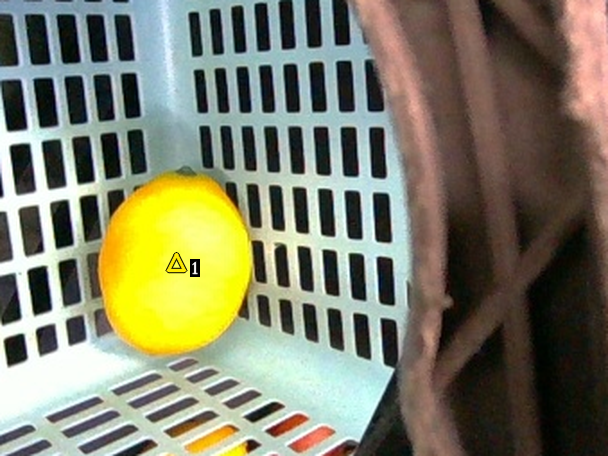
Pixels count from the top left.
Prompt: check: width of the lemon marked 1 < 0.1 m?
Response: Yep

